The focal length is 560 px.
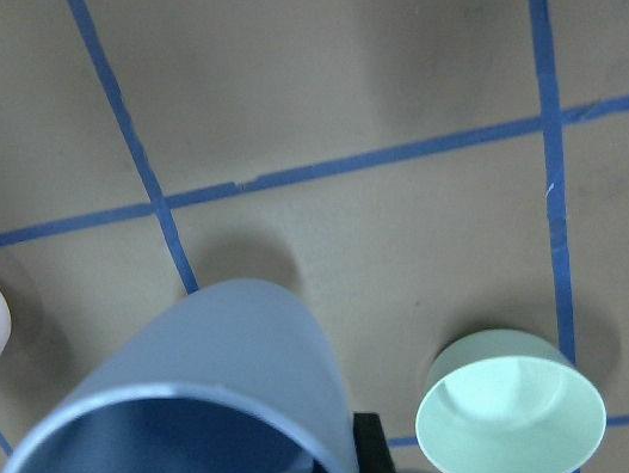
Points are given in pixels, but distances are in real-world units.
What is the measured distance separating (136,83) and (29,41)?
67mm

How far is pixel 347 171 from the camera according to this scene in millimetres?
339

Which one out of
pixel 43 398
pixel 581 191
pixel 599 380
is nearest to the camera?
pixel 581 191

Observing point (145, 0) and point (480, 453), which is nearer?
point (145, 0)

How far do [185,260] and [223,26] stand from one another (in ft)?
0.516

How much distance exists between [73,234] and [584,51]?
33.5cm

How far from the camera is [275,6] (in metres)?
0.301

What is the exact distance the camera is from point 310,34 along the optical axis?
1.003 ft

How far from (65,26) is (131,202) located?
0.366 ft

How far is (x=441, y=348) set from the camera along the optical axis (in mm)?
393

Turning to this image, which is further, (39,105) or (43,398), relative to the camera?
(43,398)

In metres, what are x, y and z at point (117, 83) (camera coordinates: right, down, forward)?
(-0.117, -0.092, 0.331)

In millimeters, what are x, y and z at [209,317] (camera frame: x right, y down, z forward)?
(-30, 23, 160)

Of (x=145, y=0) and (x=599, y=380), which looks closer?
(x=145, y=0)

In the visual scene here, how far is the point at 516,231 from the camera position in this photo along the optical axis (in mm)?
345

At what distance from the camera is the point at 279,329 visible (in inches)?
6.82

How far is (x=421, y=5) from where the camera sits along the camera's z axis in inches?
11.51

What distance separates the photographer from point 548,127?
0.313 meters

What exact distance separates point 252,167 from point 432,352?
0.182 metres

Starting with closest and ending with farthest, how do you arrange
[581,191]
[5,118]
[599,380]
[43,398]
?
[581,191] < [5,118] < [599,380] < [43,398]

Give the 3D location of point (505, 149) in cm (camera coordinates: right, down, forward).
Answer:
(11.0, -5.0, 32.2)

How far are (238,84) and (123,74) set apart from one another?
0.069 meters

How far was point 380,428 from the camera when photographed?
146 millimetres
